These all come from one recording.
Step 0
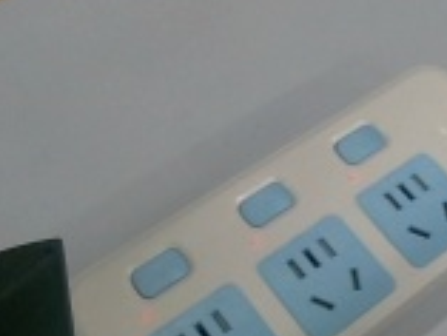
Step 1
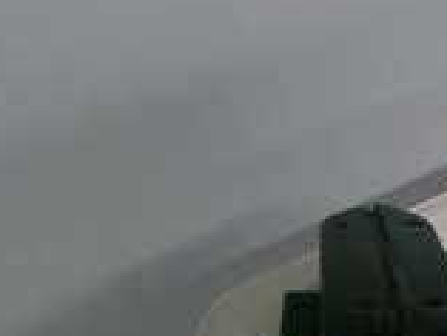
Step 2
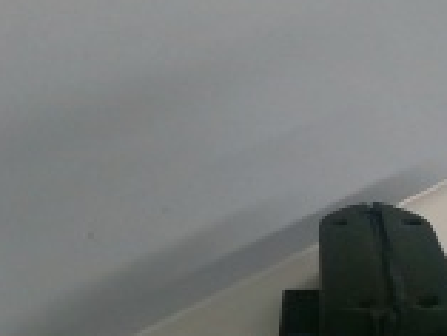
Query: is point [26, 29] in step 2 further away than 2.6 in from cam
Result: Yes
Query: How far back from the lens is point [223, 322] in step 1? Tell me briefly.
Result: About 4.3 in.
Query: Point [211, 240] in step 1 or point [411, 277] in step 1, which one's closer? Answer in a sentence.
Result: It's point [411, 277] in step 1.
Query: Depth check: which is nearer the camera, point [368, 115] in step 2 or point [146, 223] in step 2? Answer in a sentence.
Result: Point [146, 223] in step 2 is nearer.
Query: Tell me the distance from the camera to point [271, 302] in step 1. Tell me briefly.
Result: 4.1 in.
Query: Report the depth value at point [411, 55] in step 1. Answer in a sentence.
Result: It's roughly 6.8 in from the lens.
